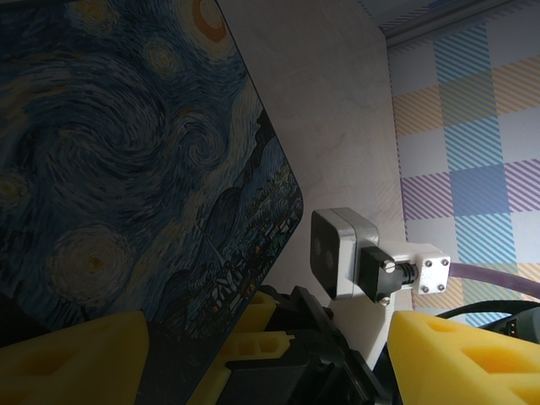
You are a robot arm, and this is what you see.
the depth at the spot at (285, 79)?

about 33.4 centimetres

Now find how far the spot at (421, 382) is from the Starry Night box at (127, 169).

about 9.9 centimetres

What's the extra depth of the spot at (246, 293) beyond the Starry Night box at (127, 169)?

about 4.0 centimetres

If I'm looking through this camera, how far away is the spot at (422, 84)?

about 67.2 centimetres

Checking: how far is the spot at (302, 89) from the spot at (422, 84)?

about 43.7 centimetres

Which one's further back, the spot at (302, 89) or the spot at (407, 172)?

the spot at (407, 172)

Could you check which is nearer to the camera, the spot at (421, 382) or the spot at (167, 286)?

the spot at (421, 382)

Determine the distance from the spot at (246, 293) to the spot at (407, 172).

about 63.2 centimetres

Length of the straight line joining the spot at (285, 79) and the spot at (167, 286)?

about 27.6 centimetres

